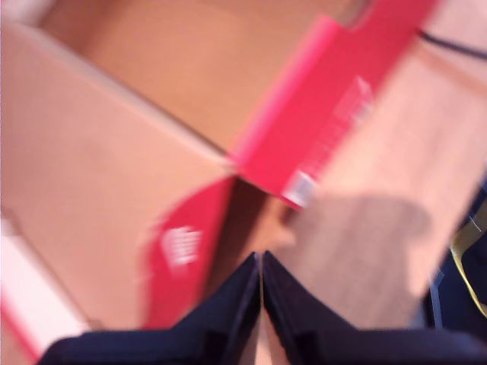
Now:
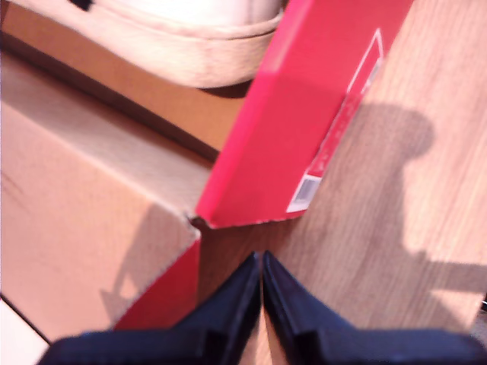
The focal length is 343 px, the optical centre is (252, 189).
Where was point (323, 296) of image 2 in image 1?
[305, 276]
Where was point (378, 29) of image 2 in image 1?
[358, 75]
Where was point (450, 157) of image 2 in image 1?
[411, 175]
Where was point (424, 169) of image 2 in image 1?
[391, 182]
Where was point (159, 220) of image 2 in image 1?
[202, 164]
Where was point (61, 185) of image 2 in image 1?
[133, 146]
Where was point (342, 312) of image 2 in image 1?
[320, 288]
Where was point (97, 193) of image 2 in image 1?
[161, 149]
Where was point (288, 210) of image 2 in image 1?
[285, 193]
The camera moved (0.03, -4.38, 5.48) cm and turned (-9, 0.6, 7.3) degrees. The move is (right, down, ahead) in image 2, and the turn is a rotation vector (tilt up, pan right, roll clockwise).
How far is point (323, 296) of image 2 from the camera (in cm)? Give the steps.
In image 1: (305, 276)
Lens distortion: small
Without the rotation = (305, 276) rotated by (9, -0.6, -7.3) degrees = (307, 214)
Parallax in y = 214 - 296 = -82 px
Pixels from centre = 214 - 189 = 25 px
Depth = (focal length * move down - pixels from centre * move ahead) / parallax = (343 * (-4.38) - 25 * 5.48) / (-82) = (-1502.34 - 137) / (-82) = -1639.34 / (-82) = 20.0 cm
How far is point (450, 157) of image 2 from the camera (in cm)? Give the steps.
In image 1: (411, 175)
Lens distortion: small
Without the rotation = (411, 175) rotated by (9, -0.6, -7.3) degrees = (404, 100)
Parallax in y = 100 - 157 = -57 px
Pixels from centre = 100 - 189 = -89 px
Depth = (focal length * move down - pixels from centre * move ahead) / parallax = (343 * (-4.38) - (-89) * 5.48) / (-57) = (-1502.34 - (-487.72)) / (-57) = -1014.62 / (-57) = 17.8 cm
